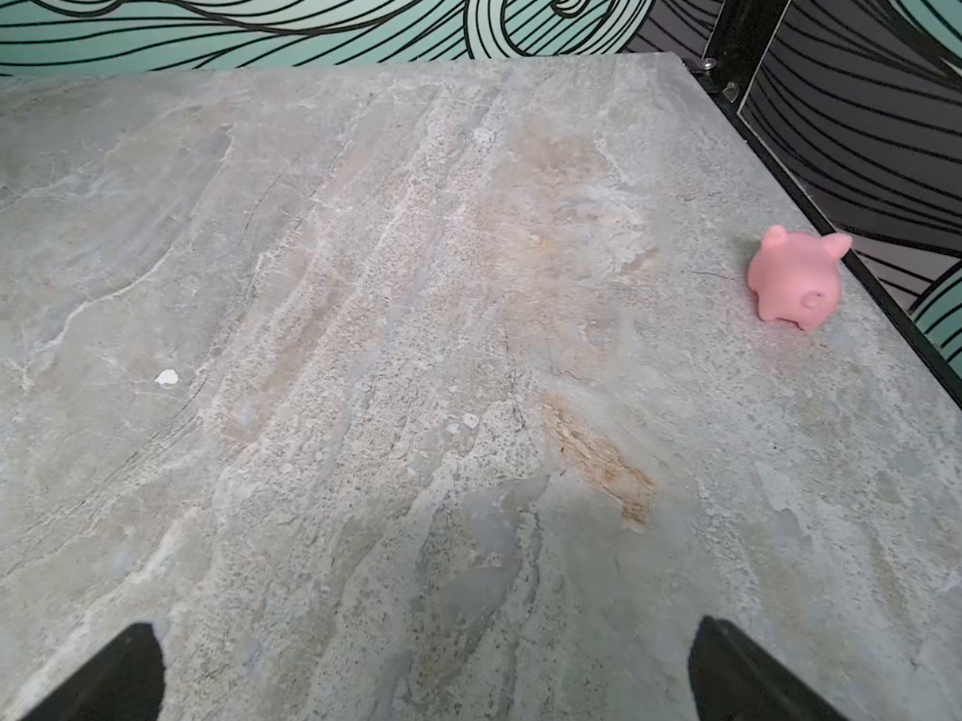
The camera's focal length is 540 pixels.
With respect to the gripper tips, the lateral displacement of the small pink pig is 15.7 cm right.
Depth-wise, along the approach, the small pink pig lies in front of the fingers by 14.8 cm.
Relative to where the jaws point in the wrist view, the small pink pig is 0.9 cm up.
